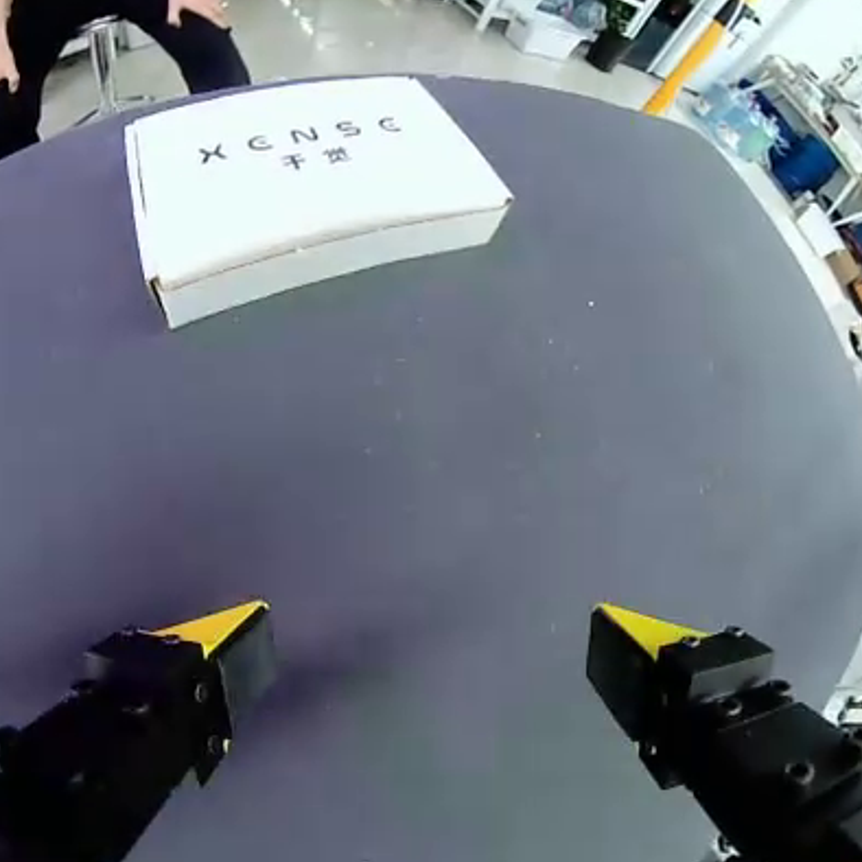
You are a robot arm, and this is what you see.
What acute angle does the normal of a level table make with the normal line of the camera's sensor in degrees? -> 25°
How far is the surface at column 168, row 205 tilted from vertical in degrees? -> 89°
